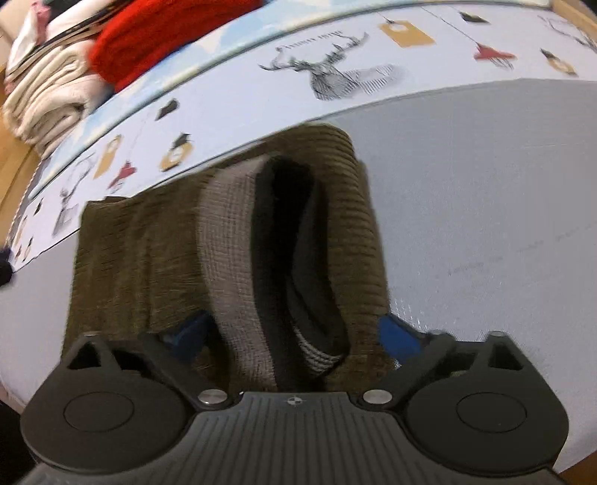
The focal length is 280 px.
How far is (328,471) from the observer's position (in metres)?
0.037

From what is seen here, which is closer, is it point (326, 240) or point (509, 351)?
point (509, 351)

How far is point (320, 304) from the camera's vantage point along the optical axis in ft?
0.465

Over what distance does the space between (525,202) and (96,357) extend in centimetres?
27.9

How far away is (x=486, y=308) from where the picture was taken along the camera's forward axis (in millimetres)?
152

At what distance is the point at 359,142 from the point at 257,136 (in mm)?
122

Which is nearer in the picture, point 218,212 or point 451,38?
point 218,212

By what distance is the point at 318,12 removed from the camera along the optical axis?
1.436 feet

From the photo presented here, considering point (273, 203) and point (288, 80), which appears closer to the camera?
point (273, 203)

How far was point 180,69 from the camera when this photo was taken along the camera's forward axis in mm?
541

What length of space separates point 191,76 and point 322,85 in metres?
0.364

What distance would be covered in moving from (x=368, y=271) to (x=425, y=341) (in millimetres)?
75

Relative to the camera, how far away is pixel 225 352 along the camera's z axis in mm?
126

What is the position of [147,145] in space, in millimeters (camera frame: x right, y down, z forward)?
(-256, -182, 410)

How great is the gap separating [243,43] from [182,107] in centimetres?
20.4

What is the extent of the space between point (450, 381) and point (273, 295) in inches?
3.45

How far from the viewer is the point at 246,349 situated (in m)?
0.126

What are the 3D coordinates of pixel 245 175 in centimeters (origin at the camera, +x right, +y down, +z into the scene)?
(-2.6, -4.0, 14.2)

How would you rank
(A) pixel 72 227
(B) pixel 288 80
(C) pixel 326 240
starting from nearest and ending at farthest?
1. (C) pixel 326 240
2. (B) pixel 288 80
3. (A) pixel 72 227

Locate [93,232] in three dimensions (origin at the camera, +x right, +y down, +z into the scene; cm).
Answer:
(-22.5, -2.1, 25.1)

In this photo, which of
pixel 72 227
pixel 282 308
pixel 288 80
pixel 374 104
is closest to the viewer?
pixel 282 308

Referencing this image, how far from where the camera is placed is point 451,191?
195 millimetres

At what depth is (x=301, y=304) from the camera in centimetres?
13.6
